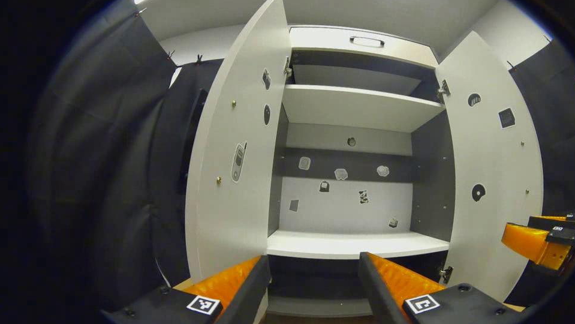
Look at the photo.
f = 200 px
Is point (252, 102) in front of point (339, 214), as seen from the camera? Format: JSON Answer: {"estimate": true}
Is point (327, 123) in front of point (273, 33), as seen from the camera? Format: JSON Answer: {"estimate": false}
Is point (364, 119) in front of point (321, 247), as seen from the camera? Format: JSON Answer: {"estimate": false}
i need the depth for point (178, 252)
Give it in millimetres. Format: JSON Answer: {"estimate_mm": 801}
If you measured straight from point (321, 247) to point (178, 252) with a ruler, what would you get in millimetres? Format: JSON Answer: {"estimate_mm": 841}
